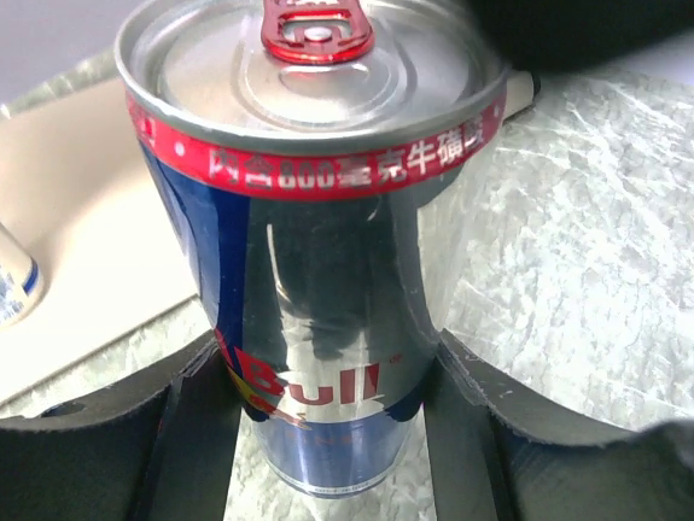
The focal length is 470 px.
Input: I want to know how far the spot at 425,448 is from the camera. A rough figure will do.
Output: Roughly 23 cm.
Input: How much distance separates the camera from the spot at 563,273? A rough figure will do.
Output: The spot at 563,273 sits about 29 cm away.
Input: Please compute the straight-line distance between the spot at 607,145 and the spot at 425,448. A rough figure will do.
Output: Roughly 28 cm in a straight line.
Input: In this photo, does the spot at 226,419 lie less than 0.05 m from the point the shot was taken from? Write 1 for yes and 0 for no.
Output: 0
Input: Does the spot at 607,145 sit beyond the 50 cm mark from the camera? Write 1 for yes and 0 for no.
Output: 0
